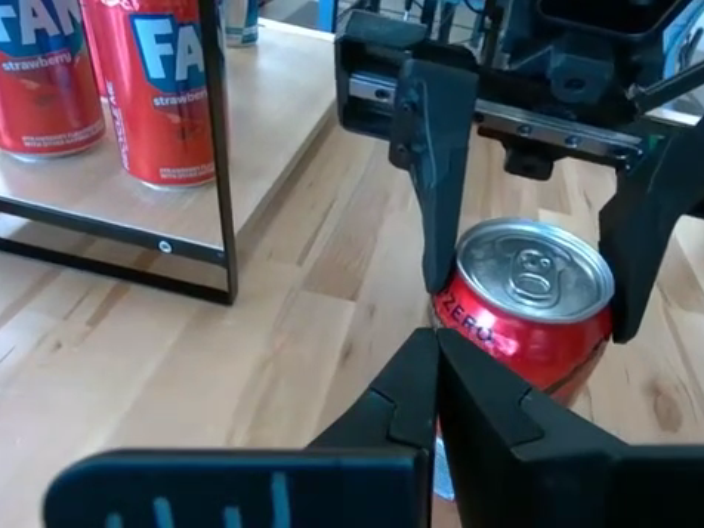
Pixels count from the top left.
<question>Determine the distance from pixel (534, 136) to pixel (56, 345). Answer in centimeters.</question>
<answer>Around 26.1 centimeters.</answer>
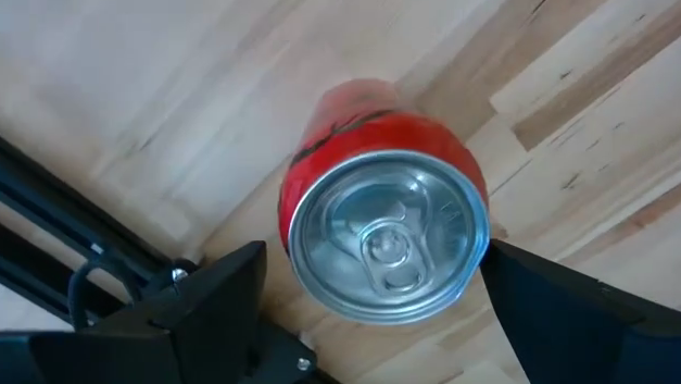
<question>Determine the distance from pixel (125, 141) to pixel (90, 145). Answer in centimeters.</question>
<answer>Around 2.1 centimeters.</answer>
